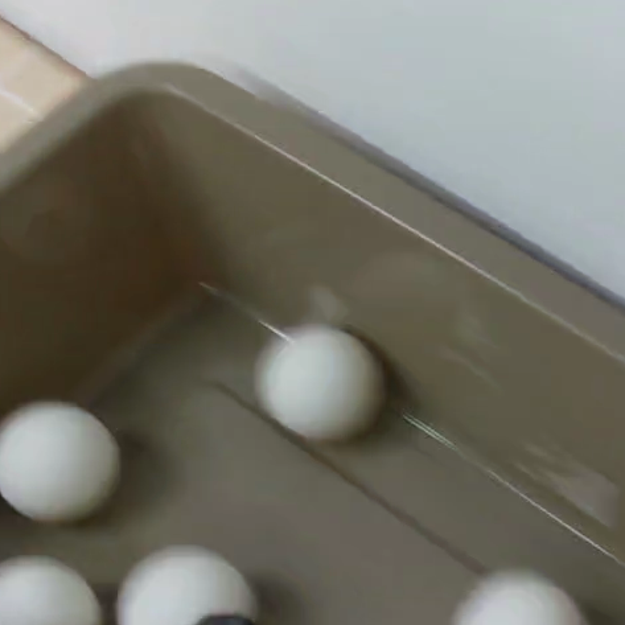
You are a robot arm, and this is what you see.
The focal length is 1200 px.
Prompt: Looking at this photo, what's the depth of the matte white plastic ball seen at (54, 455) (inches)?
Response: 16.2 in

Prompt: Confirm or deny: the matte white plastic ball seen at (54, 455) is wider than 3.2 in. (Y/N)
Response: N

